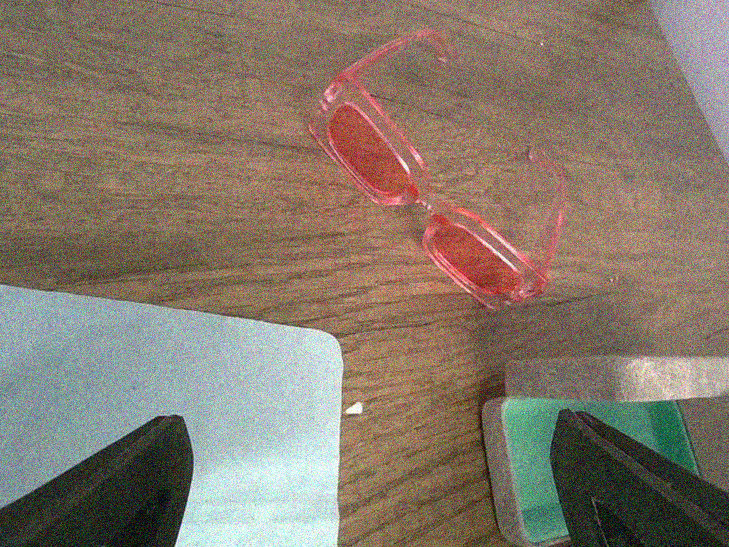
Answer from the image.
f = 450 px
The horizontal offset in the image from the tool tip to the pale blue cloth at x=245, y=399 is 4.9 centimeters to the left.
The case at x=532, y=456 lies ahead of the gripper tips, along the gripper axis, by 9.6 centimeters.
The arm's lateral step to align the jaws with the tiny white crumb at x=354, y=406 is 0.7 centimeters to the left.
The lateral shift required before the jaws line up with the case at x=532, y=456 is 8.3 centimeters to the right.
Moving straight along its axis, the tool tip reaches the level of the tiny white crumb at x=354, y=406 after 8.1 centimeters.
